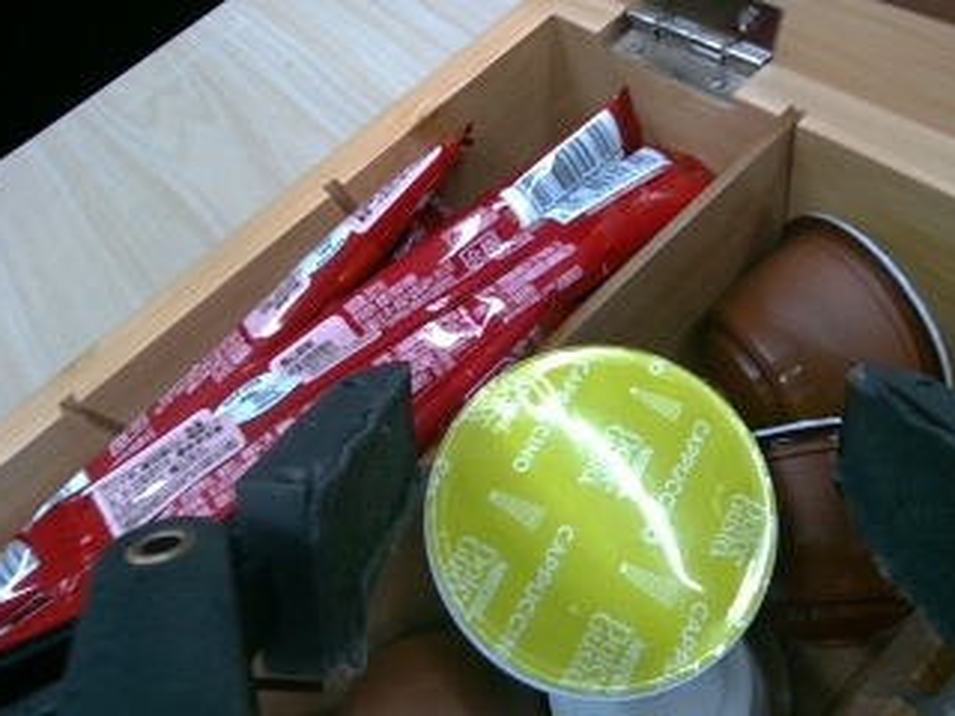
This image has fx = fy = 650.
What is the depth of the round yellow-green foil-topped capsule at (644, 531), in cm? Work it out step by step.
True size ≈ 5.3 cm
Edge pixels: (425, 531), (777, 531)
Size in pixels = 777 - 425 = 352 px
Depth = focal length × true size / size in pixels = 650 × 5.3 / 352 = 9.8 cm
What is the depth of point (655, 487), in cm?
9.8
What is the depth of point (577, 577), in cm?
9.3
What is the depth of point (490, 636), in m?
0.091
